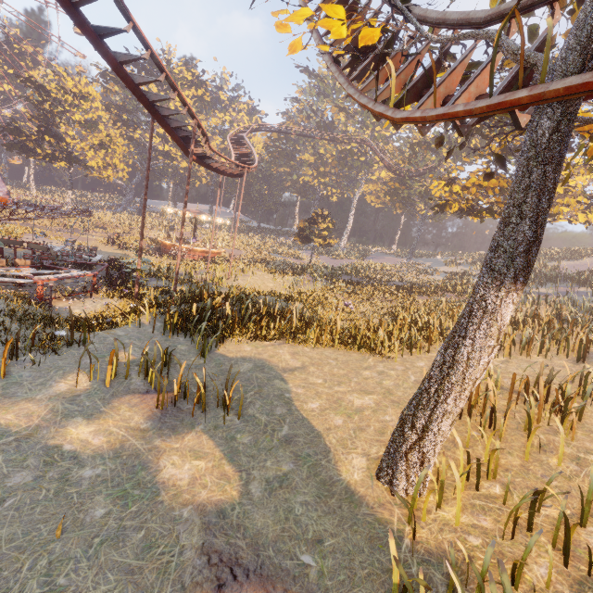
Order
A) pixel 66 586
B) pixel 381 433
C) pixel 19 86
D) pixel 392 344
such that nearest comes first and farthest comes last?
pixel 66 586, pixel 381 433, pixel 392 344, pixel 19 86

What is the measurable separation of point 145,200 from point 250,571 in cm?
1567

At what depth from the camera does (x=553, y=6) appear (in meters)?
4.63

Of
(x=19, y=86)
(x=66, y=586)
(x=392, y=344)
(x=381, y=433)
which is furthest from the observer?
(x=19, y=86)

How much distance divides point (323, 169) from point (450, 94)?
59.9m

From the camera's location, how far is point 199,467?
222 inches

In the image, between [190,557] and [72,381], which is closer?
[190,557]

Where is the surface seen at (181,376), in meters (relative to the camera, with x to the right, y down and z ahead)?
(-3.05, 2.12, 7.84)

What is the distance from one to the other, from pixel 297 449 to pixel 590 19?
7.96 metres

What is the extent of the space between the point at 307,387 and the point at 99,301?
12251 mm

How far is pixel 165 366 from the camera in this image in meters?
8.98

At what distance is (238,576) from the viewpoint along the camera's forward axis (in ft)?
12.9

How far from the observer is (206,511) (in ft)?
15.7

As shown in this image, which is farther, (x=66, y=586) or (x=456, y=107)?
(x=456, y=107)

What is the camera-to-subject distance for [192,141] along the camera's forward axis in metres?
14.3

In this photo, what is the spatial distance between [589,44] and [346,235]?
62552 mm

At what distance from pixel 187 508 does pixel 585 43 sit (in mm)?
8428

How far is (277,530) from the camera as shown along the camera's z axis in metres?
4.60

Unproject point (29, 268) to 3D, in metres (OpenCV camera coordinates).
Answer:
(-13.75, -1.45, 15.25)

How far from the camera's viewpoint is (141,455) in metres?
5.71

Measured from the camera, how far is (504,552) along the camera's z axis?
435 centimetres

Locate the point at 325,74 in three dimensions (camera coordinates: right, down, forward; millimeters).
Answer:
(6088, -46286, 61844)

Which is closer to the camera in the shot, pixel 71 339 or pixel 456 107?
pixel 456 107
